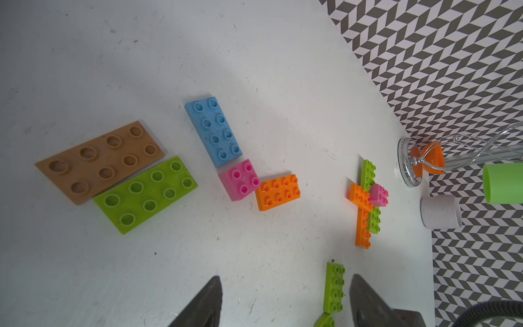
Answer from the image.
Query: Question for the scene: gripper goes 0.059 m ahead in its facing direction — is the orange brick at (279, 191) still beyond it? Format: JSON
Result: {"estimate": true}
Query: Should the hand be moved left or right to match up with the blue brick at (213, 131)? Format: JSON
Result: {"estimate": "left"}
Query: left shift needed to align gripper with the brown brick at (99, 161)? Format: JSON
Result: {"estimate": true}
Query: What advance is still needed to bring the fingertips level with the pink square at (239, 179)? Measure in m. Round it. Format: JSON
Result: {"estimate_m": 0.11}
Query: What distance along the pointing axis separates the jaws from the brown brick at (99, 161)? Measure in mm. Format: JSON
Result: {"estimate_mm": 65}
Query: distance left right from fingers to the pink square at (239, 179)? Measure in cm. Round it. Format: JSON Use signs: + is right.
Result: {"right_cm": -4}
